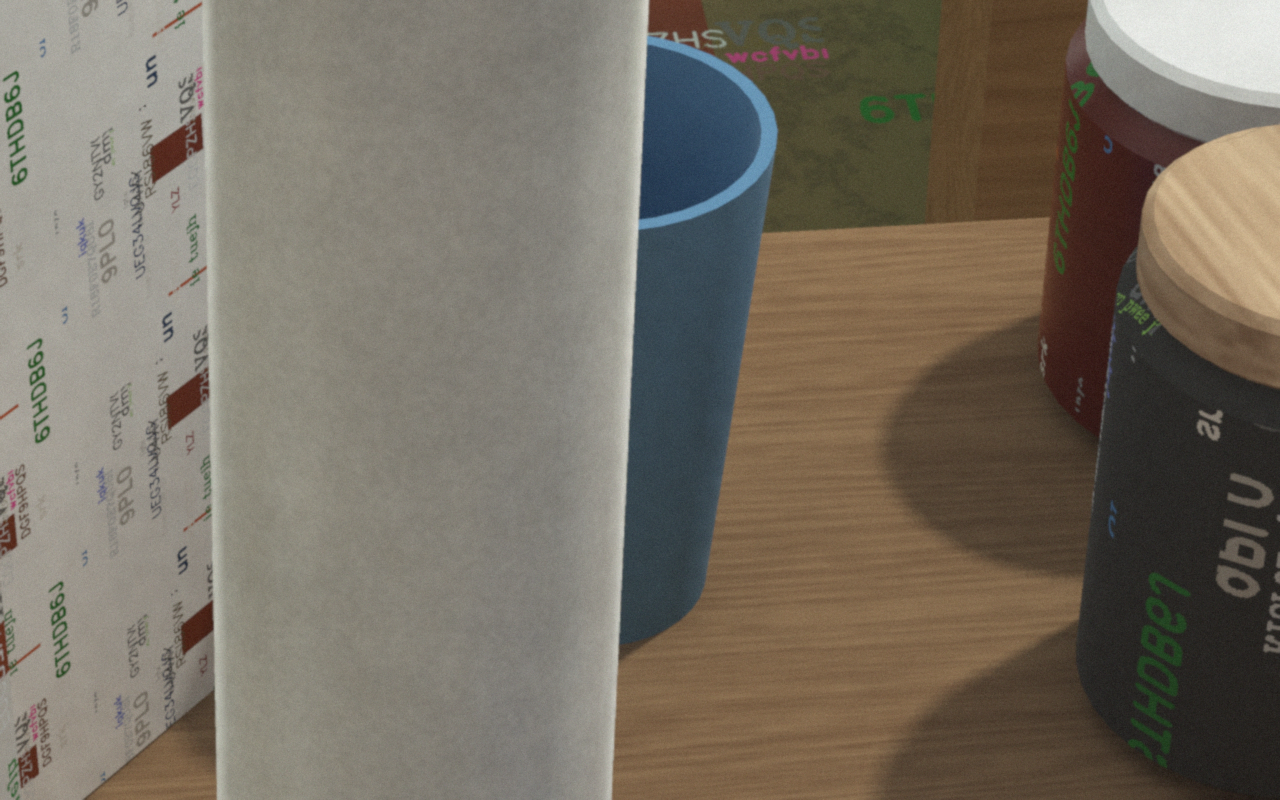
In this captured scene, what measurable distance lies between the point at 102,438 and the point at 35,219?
0.187 feet

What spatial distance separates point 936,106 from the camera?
73.88 inches

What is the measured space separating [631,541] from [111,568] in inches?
4.15

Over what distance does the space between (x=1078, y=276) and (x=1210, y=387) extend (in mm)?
122

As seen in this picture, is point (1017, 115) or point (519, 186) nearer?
point (519, 186)

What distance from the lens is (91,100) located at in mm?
695

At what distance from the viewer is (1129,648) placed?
77.6 centimetres

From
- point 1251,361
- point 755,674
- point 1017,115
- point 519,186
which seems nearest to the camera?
point 519,186

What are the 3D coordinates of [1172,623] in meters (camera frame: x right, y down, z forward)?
(0.100, 0.042, 0.763)

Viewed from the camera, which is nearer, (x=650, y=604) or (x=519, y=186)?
(x=519, y=186)

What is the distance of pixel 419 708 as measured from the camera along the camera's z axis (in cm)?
39.6

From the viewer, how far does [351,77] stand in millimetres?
359

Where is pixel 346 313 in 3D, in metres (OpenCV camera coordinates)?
(-0.027, -0.008, 0.373)

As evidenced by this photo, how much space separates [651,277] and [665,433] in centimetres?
4.2

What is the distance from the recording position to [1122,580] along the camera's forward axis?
2.528ft

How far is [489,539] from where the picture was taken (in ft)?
1.269

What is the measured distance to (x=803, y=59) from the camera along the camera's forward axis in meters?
2.162

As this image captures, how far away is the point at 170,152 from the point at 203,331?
4.4cm

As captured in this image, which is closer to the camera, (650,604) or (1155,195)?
(1155,195)

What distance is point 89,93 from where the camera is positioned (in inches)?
27.33

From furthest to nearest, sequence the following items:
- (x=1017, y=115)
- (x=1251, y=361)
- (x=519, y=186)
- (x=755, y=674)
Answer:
(x=1017, y=115)
(x=755, y=674)
(x=1251, y=361)
(x=519, y=186)

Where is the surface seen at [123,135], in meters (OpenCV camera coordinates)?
(-0.090, -0.046, 0.707)

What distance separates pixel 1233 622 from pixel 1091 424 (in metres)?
0.117
